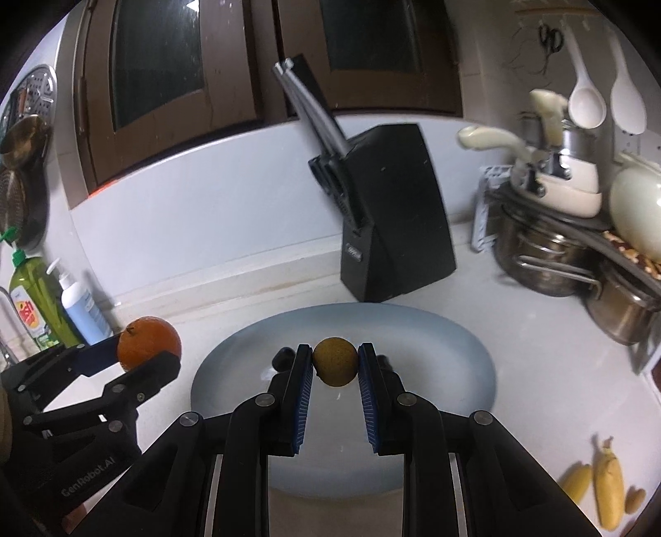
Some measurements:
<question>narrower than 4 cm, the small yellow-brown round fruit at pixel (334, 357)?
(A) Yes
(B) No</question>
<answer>A</answer>
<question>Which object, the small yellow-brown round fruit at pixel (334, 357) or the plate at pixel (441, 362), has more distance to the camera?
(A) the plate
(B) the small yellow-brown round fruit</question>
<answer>A</answer>
